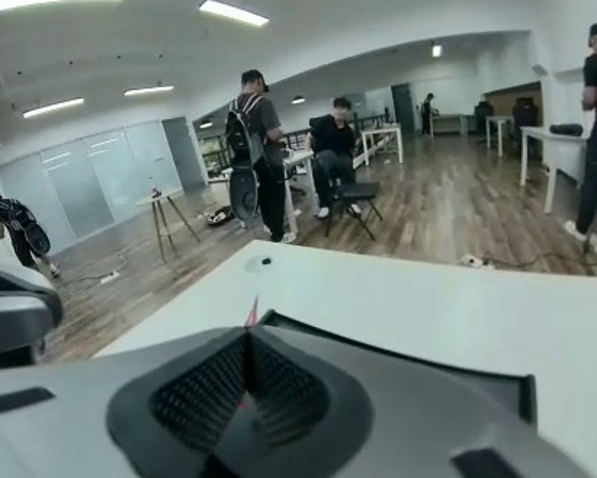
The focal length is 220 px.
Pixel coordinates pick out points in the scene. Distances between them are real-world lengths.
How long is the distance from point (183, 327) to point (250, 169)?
4.938ft

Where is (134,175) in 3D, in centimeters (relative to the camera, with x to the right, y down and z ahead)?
(-412.1, -160.0, 442.7)

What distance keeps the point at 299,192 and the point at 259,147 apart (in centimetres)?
191.3

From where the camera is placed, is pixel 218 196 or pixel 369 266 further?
pixel 218 196

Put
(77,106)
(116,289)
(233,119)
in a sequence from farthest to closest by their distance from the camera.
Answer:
(77,106), (116,289), (233,119)

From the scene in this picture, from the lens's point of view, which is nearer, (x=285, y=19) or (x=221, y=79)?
(x=285, y=19)

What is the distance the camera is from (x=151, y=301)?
5.203 feet

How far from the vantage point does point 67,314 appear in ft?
4.563

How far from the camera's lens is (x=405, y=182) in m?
3.107

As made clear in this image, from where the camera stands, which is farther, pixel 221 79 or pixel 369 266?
pixel 221 79

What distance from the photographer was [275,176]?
178.3cm

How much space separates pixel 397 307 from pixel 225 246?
226.6 centimetres

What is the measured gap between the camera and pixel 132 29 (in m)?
2.097

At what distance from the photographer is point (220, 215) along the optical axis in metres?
3.000

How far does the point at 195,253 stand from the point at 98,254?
2.058 m

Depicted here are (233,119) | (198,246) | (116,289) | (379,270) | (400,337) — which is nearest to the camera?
(400,337)

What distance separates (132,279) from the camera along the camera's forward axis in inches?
75.50

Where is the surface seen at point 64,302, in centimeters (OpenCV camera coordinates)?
(-250.8, 79.9, 155.4)

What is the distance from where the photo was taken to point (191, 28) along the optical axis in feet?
9.153

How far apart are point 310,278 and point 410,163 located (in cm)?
446.8

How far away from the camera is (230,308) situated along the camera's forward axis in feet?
1.201

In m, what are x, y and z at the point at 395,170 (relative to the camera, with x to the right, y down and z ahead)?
(1.745, -1.162, 3.736)

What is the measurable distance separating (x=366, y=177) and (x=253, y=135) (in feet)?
8.552
